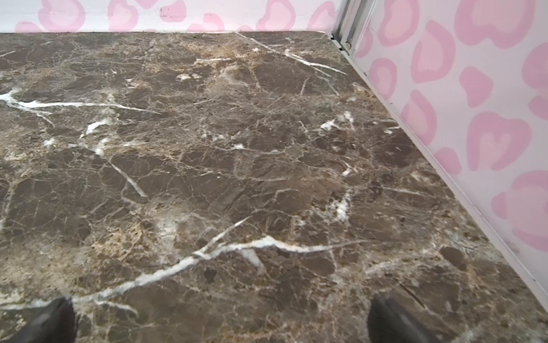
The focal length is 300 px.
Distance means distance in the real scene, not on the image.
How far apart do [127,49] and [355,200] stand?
290 mm

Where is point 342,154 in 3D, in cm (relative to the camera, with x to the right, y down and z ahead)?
(5.8, -1.6, 28.7)

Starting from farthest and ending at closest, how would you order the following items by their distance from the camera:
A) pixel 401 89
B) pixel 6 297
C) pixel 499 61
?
pixel 401 89 > pixel 499 61 > pixel 6 297

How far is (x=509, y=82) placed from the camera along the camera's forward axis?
12.30 inches

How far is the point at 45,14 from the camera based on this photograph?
331mm

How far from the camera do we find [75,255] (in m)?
0.178

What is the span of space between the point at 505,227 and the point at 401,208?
13.6cm

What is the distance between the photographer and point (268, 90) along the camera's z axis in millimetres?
325

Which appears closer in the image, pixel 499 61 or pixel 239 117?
pixel 239 117

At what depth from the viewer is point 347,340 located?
191mm

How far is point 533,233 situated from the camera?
31.0 cm

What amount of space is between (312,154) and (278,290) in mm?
120

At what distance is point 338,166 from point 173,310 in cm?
17.2

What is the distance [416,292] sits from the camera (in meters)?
0.221

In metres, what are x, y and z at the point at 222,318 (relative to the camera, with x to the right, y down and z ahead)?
(-0.031, 0.079, 0.180)

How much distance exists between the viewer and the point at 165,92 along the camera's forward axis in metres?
0.291

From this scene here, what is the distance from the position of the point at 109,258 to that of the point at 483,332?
0.232 m

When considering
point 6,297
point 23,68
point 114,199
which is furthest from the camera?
point 23,68

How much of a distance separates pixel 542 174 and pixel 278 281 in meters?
0.249

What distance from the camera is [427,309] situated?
0.707 feet

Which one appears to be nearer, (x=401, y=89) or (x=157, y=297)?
(x=157, y=297)

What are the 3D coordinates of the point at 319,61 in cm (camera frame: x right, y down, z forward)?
(5.4, -12.9, 38.2)

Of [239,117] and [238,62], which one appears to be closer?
[239,117]
